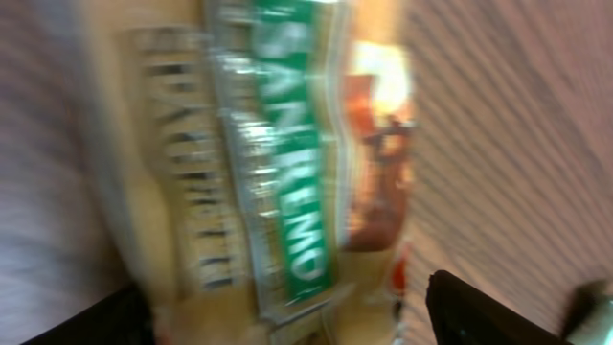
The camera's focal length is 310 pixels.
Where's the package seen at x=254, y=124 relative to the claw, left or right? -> Confirmed: left.
